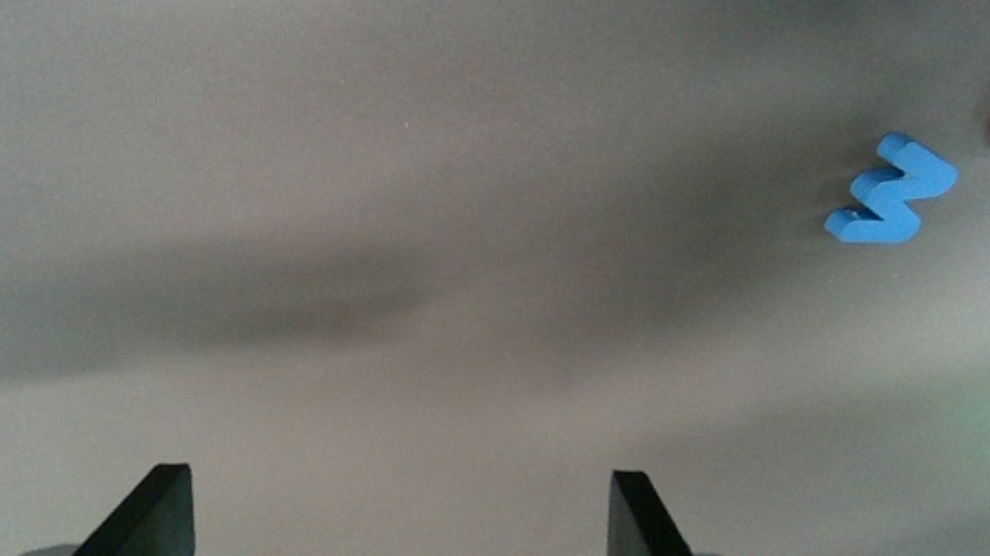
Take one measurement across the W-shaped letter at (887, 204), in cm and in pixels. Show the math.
Physical span: about 3.7 cm
Edge pixels: (859, 244), (927, 149)
Span in pixels = sqrt((927 - 859)^2 + (244 - 149)^2) = 117 px
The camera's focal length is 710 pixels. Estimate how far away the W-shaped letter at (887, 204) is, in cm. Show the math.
Distance = focal length * physical span / span in pixels = 710 * 3.7 / 117 = 22.5 cm
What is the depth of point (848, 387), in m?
0.30
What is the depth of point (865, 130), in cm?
22.5
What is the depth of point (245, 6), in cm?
16.2
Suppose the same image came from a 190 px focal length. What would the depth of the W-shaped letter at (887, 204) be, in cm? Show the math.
Distance = focal length * physical span / span in pixels = 190 * 3.7 / 117 = 6.0 cm
